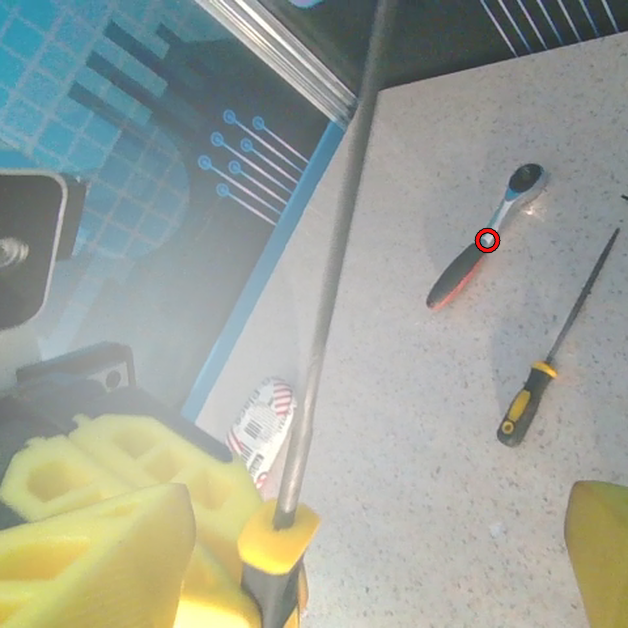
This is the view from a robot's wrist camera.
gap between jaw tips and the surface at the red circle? about 37.1 cm
